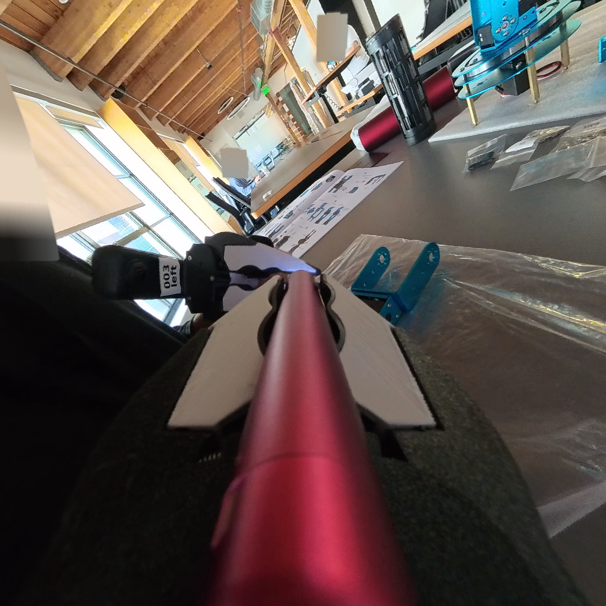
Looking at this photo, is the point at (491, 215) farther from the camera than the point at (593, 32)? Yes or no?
No
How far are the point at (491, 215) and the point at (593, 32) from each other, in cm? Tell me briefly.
Close to 37.4 cm.
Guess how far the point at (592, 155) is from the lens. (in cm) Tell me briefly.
Approximately 20.3 cm.
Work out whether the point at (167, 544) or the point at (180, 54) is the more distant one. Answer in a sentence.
I think the point at (180, 54).
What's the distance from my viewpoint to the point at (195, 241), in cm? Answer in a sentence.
I'd say 481.0 cm.
